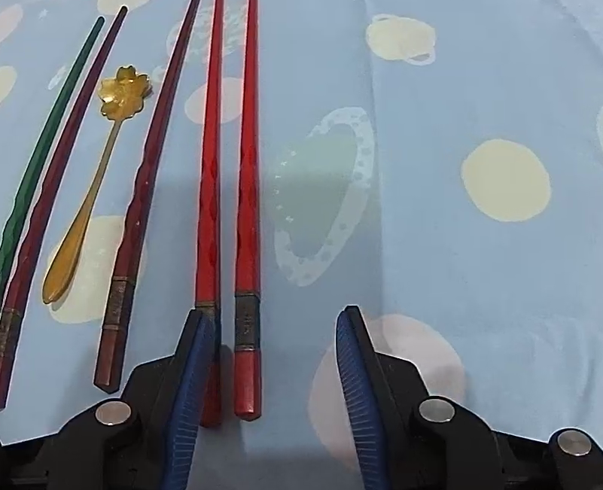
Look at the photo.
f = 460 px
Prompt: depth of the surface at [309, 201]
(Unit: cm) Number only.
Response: 16.5

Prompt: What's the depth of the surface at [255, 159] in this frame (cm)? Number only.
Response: 17.7

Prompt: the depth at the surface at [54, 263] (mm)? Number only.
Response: 166

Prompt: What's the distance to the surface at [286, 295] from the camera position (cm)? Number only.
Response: 15.0

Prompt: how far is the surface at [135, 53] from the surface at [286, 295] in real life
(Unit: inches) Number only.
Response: 6.5

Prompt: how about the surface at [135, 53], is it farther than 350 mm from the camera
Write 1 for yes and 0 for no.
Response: 0

